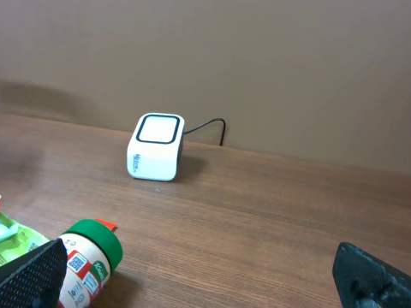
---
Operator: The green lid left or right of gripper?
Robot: left
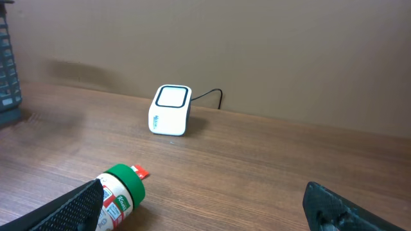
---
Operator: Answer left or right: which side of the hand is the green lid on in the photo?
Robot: left
